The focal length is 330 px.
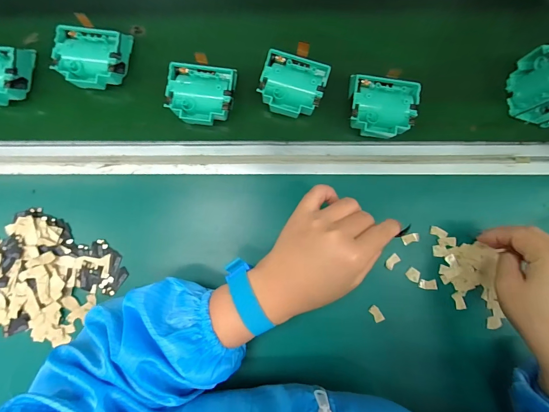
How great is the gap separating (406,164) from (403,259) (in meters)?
0.115

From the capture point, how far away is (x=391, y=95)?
37.8 cm

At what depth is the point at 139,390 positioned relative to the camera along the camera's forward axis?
0.274m

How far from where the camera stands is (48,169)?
396 millimetres

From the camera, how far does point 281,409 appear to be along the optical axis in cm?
28.3

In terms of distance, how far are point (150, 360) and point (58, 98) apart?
1.215 feet

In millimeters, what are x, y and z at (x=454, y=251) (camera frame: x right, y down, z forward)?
(215, 54, 399)

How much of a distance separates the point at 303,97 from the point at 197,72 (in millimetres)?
127

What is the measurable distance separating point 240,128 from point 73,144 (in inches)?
8.48

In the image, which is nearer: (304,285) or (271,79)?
(304,285)

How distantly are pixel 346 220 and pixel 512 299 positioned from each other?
0.183 m

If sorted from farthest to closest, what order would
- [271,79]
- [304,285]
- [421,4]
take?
[421,4]
[271,79]
[304,285]

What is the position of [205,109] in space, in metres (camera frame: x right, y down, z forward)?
(-0.081, -0.112, 0.375)

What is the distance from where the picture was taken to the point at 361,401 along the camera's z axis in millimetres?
292

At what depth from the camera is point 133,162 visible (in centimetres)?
39.7

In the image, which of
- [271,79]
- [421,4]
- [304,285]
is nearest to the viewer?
[304,285]

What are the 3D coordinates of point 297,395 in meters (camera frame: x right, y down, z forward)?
(0.020, 0.172, 0.296)

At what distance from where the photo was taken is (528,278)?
0.312m

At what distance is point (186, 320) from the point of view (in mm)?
292

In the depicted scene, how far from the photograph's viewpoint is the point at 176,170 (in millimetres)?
398

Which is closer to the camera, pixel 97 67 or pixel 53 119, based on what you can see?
pixel 97 67

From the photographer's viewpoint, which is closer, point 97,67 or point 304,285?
point 304,285
